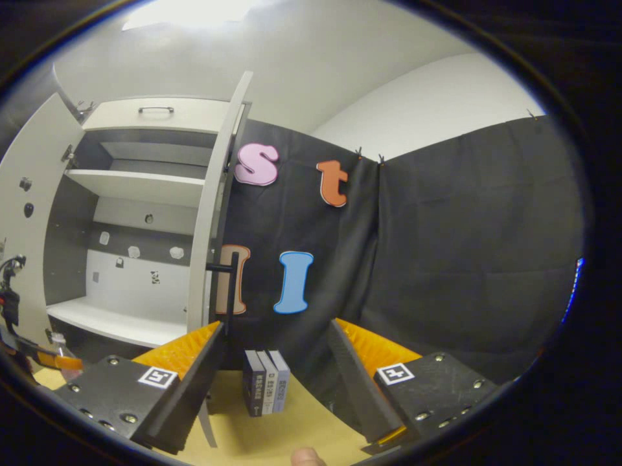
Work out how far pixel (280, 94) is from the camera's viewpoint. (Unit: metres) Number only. 1.470
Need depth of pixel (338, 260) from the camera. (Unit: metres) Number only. 0.876
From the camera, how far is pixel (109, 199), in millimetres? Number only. 470
